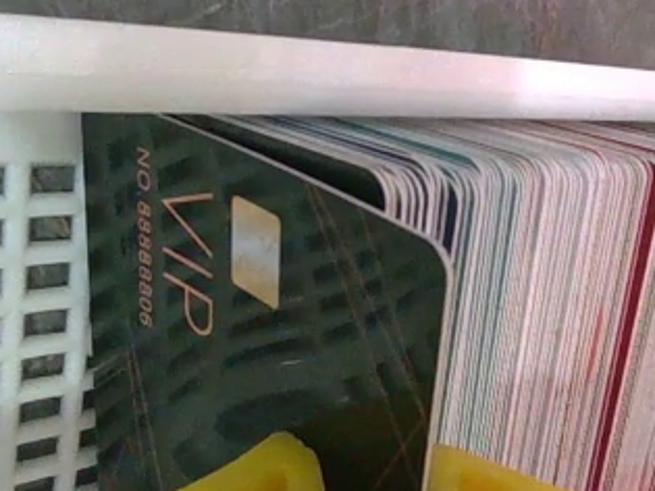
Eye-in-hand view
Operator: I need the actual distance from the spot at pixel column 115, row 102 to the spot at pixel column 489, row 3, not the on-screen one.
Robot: ~3.9 inches
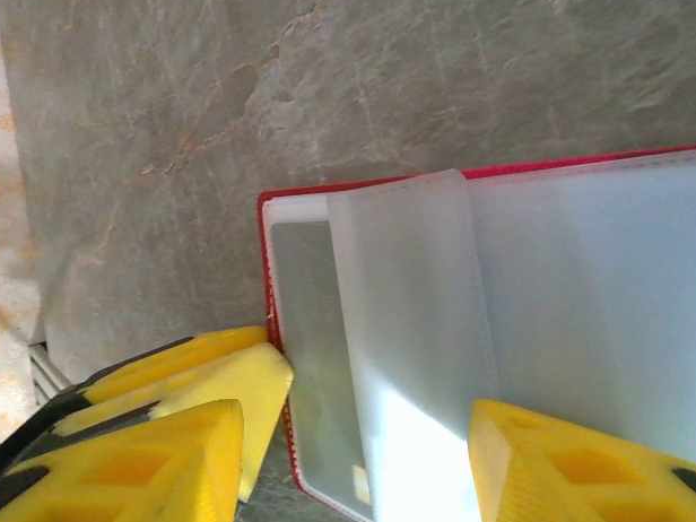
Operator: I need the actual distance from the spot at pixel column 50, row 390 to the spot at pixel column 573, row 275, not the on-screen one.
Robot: ~21.3 inches
